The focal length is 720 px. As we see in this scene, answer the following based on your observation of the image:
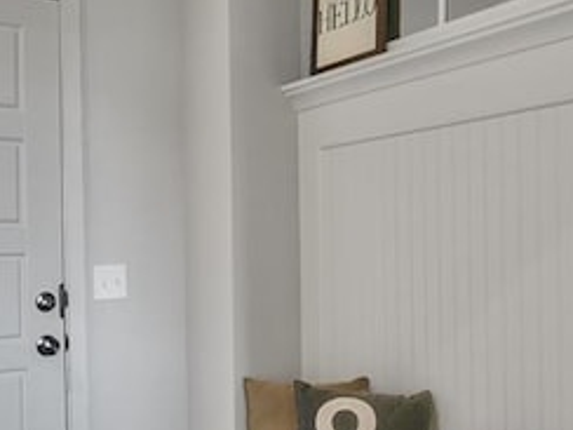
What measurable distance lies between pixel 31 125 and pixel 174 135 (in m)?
0.51

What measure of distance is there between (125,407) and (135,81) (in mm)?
1104

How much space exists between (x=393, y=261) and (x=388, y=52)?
58 cm

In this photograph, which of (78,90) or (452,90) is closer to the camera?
(452,90)

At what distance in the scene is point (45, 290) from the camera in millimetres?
2202

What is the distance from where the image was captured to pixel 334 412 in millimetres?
1966

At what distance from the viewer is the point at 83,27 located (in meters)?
2.34

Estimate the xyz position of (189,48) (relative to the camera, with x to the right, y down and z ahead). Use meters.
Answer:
(-0.34, -0.57, 2.52)

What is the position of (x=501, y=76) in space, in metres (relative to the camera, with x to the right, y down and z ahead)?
(0.51, -0.33, 1.79)

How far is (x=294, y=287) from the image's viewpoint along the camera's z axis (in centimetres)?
240

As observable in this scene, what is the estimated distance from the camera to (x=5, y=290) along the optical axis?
2.13 meters

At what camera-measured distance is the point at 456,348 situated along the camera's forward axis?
1902 millimetres

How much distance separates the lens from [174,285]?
2492 mm

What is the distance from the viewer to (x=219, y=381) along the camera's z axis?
233 centimetres

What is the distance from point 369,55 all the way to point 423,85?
0.74ft

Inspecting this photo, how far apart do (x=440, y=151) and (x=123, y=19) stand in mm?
1181

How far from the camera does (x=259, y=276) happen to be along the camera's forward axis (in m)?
2.32

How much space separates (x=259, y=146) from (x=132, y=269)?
1.94 ft

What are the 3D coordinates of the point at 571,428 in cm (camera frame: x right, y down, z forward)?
(63, 48, 163)

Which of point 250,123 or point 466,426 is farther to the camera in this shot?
point 250,123
